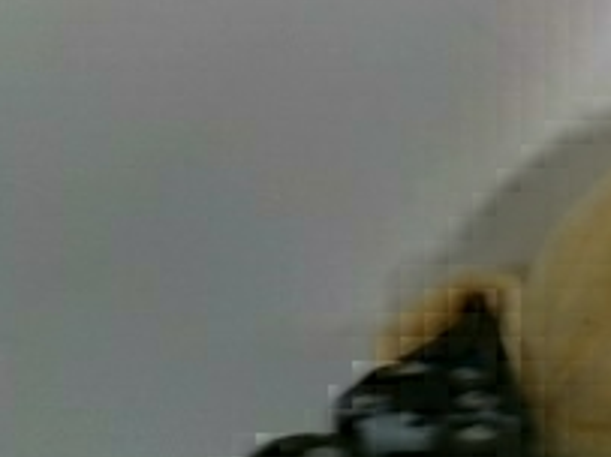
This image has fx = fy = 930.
Based on this photo, what's the distance between the surface at (236, 308) and the surface at (465, 133)? -> 53 millimetres.
Estimate the camera's range to the surface at (434, 142). -> 169 millimetres.
depth of the surface at (236, 308) -> 175 millimetres.
Taking depth into account, what's the distance between the surface at (230, 269) and the surface at (434, 142)? -> 44 millimetres.
In this picture, how far from the camera is the surface at (465, 133)? -> 169 millimetres.
